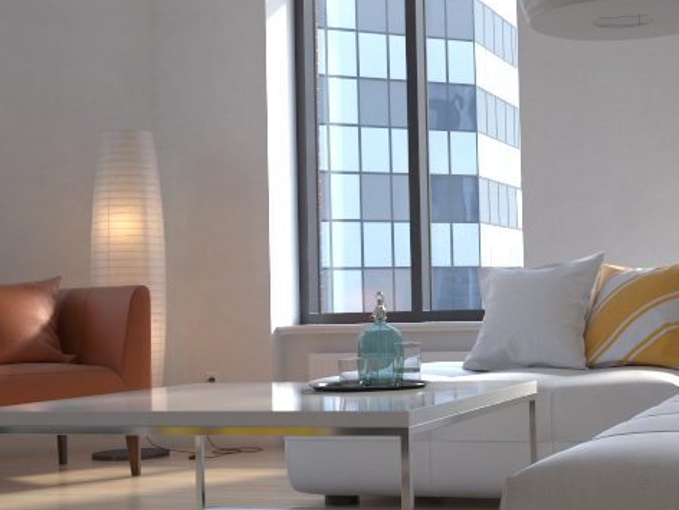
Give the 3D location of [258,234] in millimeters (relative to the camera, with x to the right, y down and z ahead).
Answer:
(-402, -104, 6452)

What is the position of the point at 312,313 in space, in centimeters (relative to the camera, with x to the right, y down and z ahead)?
(-14, 31, 674)

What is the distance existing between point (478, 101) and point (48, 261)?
229cm

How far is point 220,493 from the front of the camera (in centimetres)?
478

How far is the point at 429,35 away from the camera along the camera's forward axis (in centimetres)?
663

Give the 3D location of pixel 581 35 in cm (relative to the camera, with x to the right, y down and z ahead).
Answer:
(72, -66, 376)

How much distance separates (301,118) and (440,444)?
3.00 meters

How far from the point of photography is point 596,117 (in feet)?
19.0

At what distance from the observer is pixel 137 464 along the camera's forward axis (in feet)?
17.7

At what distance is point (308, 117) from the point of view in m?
6.78

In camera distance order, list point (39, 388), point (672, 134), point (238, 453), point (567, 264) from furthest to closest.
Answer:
1. point (238, 453)
2. point (672, 134)
3. point (39, 388)
4. point (567, 264)

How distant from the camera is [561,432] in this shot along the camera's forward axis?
156 inches

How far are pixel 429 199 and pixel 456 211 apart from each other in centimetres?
16

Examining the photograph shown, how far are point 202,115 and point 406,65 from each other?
1.07m

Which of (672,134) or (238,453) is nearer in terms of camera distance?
(672,134)

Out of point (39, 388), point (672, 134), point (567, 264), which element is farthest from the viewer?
point (672, 134)

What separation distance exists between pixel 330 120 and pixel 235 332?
1249 millimetres

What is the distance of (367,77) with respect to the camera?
266 inches

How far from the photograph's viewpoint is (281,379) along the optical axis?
6486 millimetres

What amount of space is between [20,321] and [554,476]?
397 centimetres

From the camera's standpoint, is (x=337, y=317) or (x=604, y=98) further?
(x=337, y=317)

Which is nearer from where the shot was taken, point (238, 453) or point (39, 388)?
point (39, 388)

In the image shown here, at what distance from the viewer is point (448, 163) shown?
258 inches
